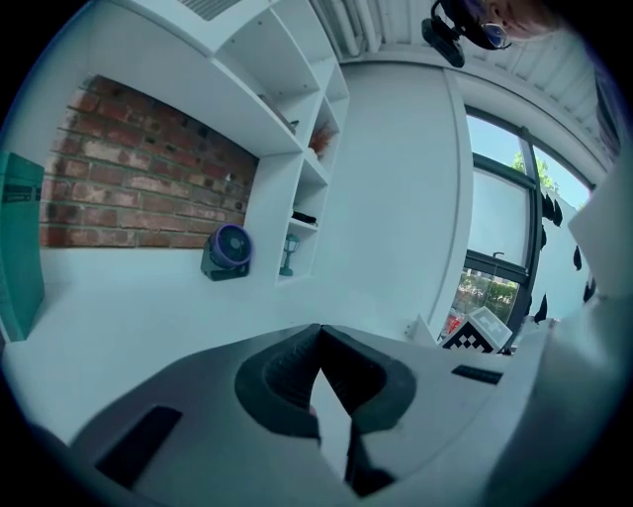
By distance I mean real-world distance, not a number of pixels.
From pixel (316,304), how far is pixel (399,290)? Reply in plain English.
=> The estimated distance from pixel (399,290) to pixel (316,304) is 44.1 centimeters.
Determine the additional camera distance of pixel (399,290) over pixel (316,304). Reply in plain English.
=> Relative to pixel (316,304), pixel (399,290) is further back by 19.9 centimeters.
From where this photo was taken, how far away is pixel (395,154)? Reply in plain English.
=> Pixel (395,154) is at a depth of 64.5 centimeters.
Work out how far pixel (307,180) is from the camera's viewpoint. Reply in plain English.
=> Seen from the camera, pixel (307,180) lies at a depth of 73.2 centimeters.
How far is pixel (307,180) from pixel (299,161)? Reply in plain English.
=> The real-world distance between pixel (307,180) and pixel (299,161) is approximately 24.8 centimeters.
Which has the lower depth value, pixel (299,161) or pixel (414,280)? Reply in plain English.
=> Out of pixel (299,161) and pixel (414,280), closest to the camera is pixel (299,161).
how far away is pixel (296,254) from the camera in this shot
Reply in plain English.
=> The z-distance from the camera to pixel (296,254) is 80.0 centimeters.
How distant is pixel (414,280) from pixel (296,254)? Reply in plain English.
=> The distance of pixel (296,254) from pixel (414,280) is about 61.5 centimeters.
